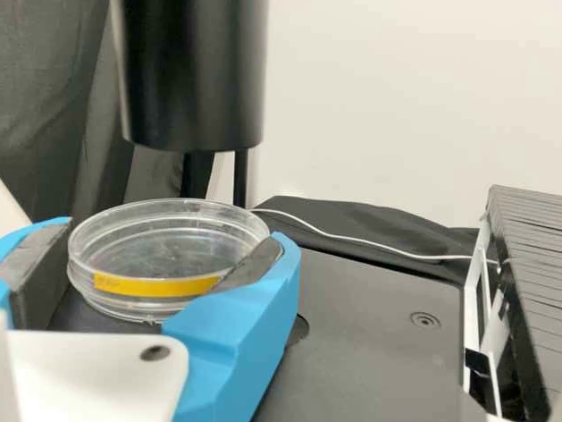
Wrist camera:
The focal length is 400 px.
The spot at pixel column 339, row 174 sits 859 mm from the camera.
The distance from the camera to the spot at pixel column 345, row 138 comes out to 812 mm.
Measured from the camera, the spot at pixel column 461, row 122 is 709 mm away.
